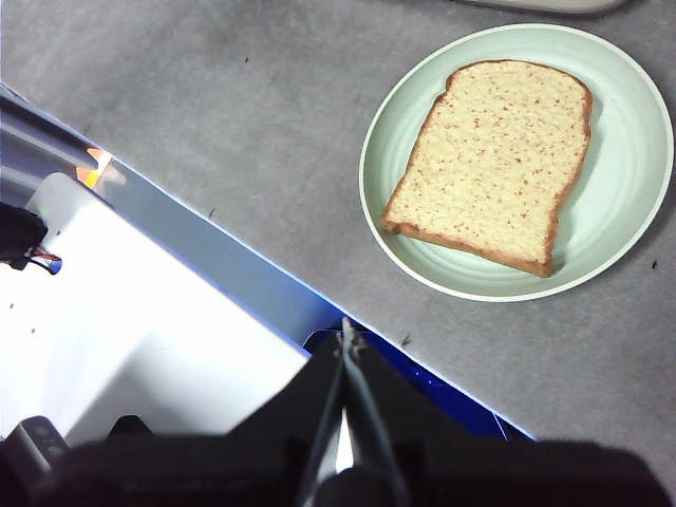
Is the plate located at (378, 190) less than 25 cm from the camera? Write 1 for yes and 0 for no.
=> 0
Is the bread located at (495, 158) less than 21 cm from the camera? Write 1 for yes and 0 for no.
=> 0
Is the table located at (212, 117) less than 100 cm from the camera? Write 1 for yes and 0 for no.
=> 1
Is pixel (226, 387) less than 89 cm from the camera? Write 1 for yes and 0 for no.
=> 1
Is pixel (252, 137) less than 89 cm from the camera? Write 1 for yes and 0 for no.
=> 1
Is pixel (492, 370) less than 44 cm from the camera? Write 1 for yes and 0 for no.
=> 1
